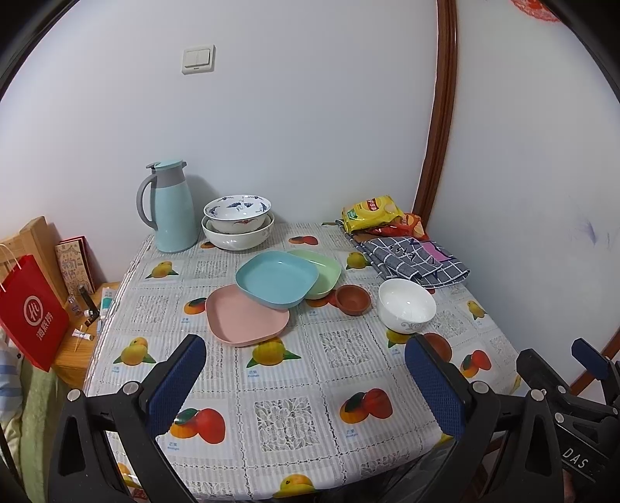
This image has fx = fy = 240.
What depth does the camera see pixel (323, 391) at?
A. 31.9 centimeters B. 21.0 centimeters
A
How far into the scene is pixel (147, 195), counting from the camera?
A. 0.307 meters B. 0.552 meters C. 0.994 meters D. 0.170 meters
B
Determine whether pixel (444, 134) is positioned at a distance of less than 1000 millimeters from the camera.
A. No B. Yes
B
